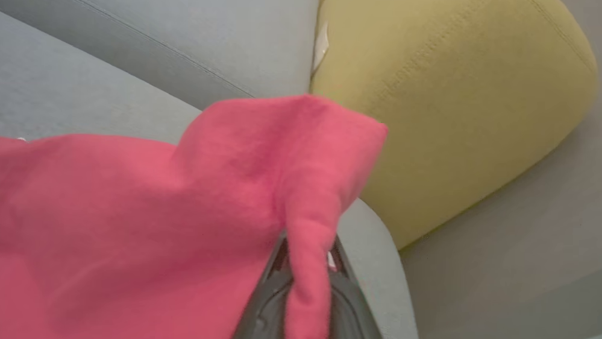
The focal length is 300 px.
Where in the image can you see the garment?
(128, 240)

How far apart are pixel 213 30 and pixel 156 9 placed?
9.0 cm

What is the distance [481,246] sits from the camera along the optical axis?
48.2 cm

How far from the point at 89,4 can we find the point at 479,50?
0.52 meters

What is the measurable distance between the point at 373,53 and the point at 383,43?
0.02m

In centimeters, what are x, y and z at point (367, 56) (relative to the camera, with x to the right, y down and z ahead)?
(9.9, -16.5, 46.1)

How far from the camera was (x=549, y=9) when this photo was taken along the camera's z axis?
368 mm

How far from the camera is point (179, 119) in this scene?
330 mm

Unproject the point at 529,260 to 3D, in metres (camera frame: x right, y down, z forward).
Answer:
(0.334, 0.131, 0.408)

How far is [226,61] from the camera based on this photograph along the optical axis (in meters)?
0.51

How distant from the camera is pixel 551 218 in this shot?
1.342ft

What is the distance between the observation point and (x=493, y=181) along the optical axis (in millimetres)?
480

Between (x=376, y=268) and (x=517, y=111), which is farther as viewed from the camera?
(x=517, y=111)

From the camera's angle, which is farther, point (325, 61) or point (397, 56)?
point (325, 61)

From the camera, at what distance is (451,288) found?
19.39 inches

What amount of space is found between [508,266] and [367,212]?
23.2 centimetres

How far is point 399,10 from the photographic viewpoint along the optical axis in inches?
17.44

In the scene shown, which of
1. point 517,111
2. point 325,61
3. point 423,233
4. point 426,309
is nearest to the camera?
point 517,111
